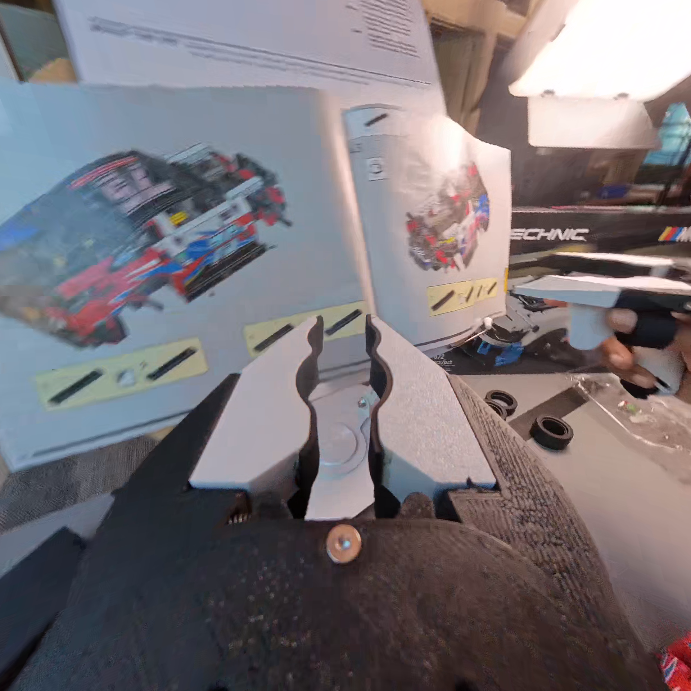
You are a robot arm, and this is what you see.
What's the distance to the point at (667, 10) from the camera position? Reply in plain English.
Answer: About 10.9in.
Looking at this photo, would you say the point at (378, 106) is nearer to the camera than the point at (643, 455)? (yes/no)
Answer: Yes.
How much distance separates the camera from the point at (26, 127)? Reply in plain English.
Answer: Its depth is about 5.8in.
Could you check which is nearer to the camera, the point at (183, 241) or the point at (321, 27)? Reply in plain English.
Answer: The point at (183, 241) is nearer.
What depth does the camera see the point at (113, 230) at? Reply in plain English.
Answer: Maybe 6.5in.
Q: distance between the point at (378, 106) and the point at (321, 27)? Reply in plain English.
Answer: Roughly 3.1in.
